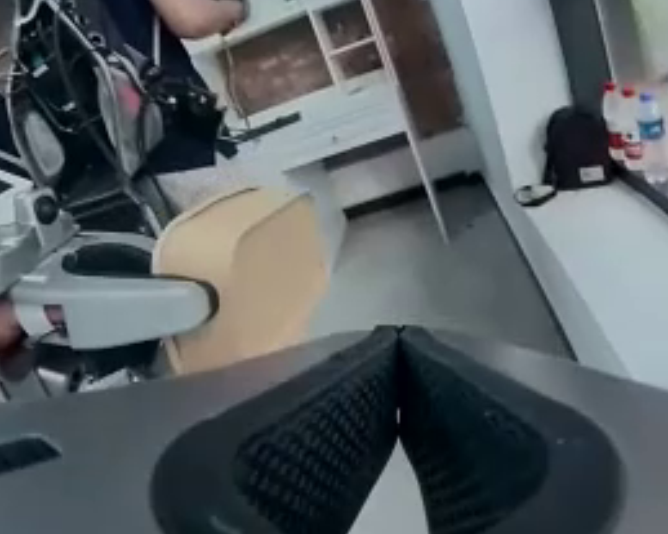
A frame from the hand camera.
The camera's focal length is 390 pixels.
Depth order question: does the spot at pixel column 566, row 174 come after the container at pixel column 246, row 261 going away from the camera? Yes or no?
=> Yes
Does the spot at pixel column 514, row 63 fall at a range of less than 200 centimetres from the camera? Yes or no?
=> Yes
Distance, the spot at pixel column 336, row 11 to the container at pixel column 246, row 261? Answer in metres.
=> 1.879 metres
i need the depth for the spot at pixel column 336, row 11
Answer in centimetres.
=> 165.2 centimetres
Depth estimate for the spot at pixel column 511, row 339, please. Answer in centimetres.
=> 117.9 centimetres
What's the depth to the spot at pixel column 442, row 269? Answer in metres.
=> 1.617 metres
